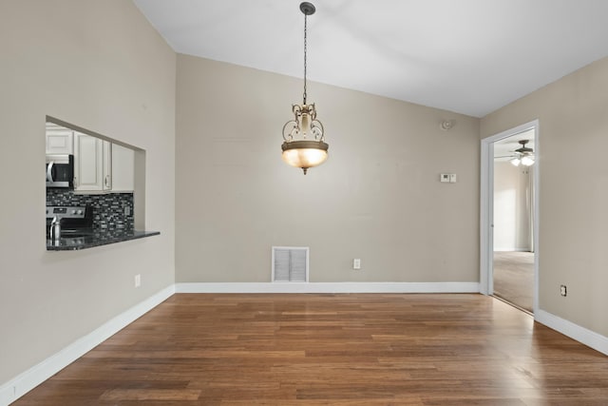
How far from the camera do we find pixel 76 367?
2209 millimetres

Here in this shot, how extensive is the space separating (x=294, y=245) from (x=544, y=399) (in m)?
2.82

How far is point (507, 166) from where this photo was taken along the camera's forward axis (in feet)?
28.3

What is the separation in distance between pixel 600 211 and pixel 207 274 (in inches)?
161

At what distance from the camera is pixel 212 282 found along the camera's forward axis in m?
4.07

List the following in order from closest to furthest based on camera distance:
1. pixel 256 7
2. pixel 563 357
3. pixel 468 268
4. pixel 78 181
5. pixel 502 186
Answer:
1. pixel 563 357
2. pixel 256 7
3. pixel 78 181
4. pixel 468 268
5. pixel 502 186

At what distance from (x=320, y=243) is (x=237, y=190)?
1317mm

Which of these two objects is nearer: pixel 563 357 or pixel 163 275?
pixel 563 357

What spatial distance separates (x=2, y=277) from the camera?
1.74 metres

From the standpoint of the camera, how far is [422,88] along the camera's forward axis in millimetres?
3715

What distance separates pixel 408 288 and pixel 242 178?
8.73 feet

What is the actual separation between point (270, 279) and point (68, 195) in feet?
9.12

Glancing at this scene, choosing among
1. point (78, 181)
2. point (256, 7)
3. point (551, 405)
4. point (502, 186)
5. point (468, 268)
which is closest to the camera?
point (551, 405)

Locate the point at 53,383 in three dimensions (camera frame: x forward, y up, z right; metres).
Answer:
(2.01, -1.17, -1.63)

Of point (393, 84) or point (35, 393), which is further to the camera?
point (393, 84)

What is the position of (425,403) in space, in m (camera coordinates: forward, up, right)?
(1.84, -1.19, 0.72)

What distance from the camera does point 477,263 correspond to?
4188 millimetres

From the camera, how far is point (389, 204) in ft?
13.6

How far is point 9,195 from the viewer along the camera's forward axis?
1.79 m

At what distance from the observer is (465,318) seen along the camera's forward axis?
10.7 ft

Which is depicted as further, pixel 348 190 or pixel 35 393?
pixel 348 190

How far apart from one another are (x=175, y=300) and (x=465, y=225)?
3.87m

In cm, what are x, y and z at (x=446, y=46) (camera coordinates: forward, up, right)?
(279, 142, 129)
